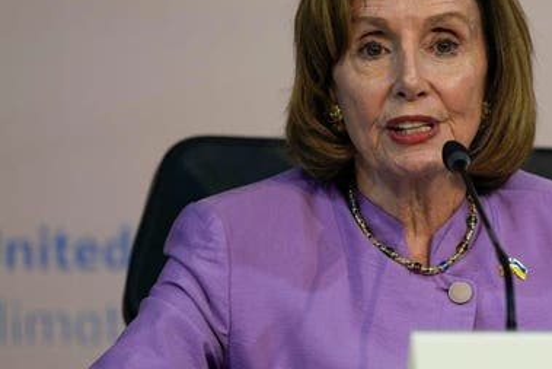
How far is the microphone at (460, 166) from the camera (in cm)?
441.0
